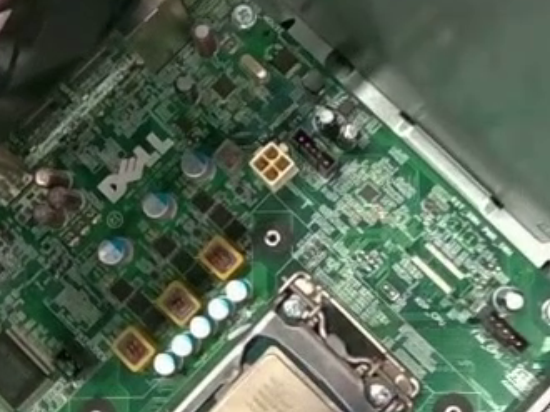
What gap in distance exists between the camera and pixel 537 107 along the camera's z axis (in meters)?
0.136

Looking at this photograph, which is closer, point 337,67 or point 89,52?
point 89,52

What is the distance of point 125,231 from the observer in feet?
0.679

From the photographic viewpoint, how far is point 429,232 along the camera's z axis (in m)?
0.200

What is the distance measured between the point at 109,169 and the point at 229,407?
8.2 centimetres

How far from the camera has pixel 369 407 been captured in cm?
19.2

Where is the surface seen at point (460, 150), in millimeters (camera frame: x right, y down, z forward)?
(57, -17, 200)

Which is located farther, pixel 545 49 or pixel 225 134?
pixel 225 134

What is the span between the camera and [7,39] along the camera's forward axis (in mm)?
155

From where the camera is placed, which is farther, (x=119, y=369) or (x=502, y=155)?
(x=119, y=369)

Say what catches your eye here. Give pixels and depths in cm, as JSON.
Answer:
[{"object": "green motherboard", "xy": [37, 312], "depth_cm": 20.5}, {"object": "metal-framed socket", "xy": [192, 397], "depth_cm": 19.5}]

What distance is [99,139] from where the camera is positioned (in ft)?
0.692

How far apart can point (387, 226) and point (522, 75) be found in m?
0.079

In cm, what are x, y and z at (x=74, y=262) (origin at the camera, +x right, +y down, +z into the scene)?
(-6.1, 1.8, 20.7)

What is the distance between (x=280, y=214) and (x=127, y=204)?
0.048 meters

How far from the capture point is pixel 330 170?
0.204 metres

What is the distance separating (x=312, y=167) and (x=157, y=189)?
0.049 metres

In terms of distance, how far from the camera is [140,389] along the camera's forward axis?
0.200 m
